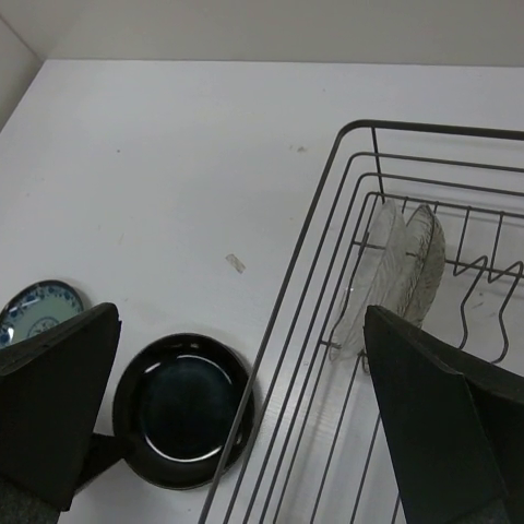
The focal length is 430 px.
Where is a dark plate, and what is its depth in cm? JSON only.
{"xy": [179, 390], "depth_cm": 45.3}
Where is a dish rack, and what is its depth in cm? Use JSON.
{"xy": [507, 193], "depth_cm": 42.8}
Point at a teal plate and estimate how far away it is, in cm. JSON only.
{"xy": [48, 302], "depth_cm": 56.0}
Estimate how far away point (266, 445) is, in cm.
40.8
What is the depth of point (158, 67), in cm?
69.4
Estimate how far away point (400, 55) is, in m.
0.529
